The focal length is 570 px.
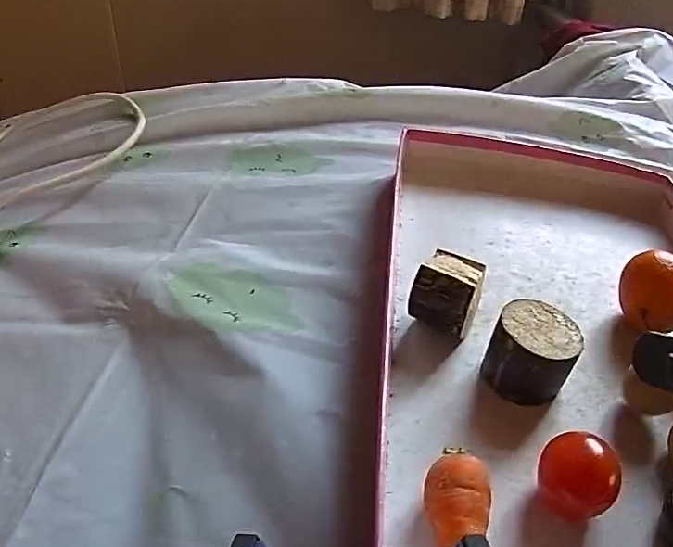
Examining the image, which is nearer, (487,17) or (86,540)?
(86,540)

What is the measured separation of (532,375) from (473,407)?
2.6cm

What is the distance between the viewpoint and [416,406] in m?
0.210

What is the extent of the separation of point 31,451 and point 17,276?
0.140m

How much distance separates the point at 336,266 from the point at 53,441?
15.5 cm

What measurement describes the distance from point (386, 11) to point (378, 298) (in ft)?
3.291

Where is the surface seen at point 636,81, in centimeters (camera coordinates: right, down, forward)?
(40.0, -28.6, 67.9)

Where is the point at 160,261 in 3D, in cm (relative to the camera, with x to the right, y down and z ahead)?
(-9.2, -0.8, 29.1)

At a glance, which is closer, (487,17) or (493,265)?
(493,265)

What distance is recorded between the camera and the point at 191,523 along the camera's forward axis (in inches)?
6.83

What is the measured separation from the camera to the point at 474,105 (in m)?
0.445

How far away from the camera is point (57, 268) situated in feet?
0.976

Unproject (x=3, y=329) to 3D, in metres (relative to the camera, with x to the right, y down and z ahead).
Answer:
(-0.175, 0.021, 0.262)

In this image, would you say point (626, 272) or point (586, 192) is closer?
point (626, 272)

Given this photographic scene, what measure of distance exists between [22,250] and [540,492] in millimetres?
316

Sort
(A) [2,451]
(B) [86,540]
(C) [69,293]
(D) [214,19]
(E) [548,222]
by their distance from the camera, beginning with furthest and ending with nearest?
(D) [214,19] > (E) [548,222] > (C) [69,293] > (A) [2,451] > (B) [86,540]

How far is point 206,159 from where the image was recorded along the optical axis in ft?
1.280

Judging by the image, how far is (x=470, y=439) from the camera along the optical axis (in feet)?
0.648

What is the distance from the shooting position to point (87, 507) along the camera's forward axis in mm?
178

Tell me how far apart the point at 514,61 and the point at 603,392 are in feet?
3.673

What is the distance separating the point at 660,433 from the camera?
200 millimetres

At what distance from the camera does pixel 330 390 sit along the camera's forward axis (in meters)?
0.216

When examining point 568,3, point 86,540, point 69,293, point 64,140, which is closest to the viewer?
point 86,540
